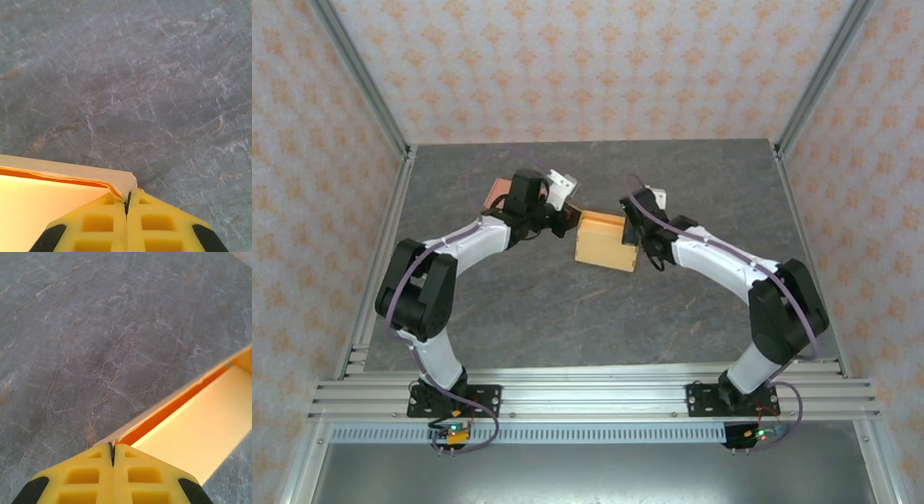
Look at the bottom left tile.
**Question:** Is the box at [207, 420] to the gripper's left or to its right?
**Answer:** Right

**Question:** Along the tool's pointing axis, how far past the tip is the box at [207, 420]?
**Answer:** 4.4 cm

